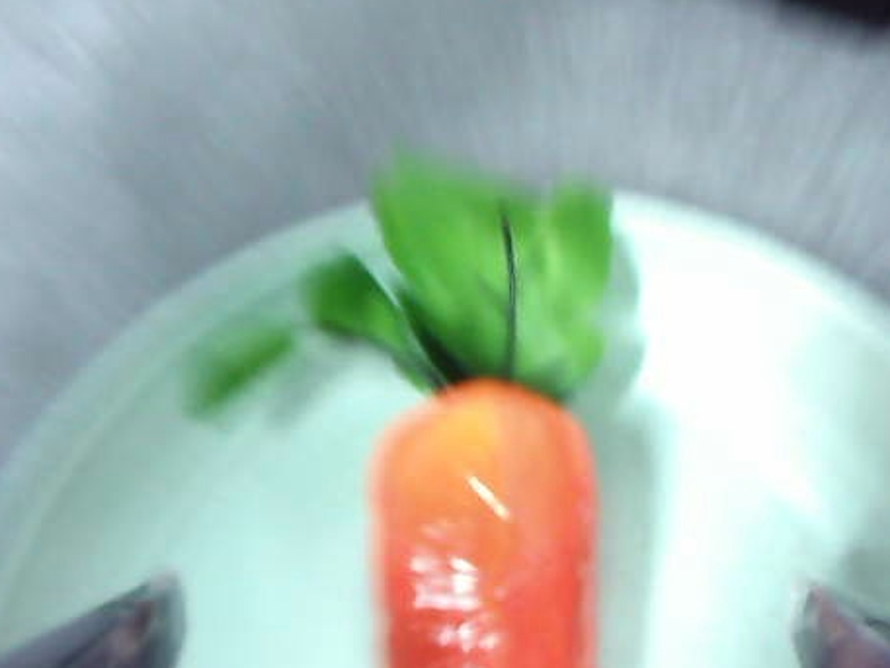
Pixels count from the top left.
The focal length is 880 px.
approach-axis distance from the gripper tips to the plate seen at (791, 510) (metres): 0.036
the plate side relative to gripper (left/right): right
distance, fingertips to the carrot (metres): 0.002
